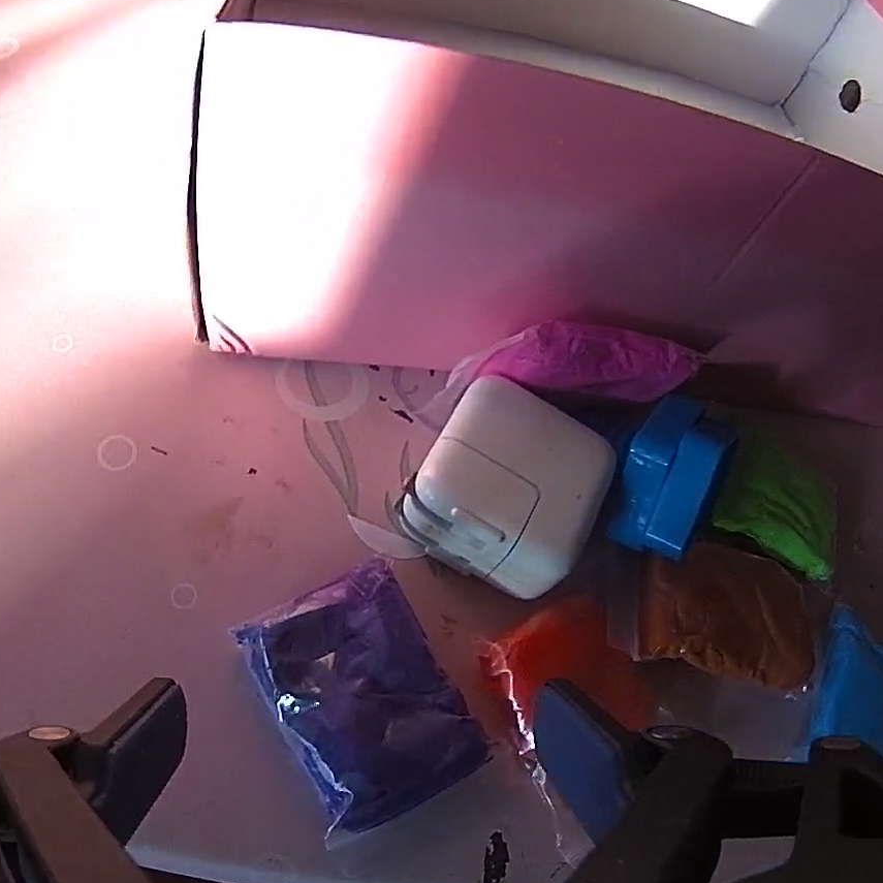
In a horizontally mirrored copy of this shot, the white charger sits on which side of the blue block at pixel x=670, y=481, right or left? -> right
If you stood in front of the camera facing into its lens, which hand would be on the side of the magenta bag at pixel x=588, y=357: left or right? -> left
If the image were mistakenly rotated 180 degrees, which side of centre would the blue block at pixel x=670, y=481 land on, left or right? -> left
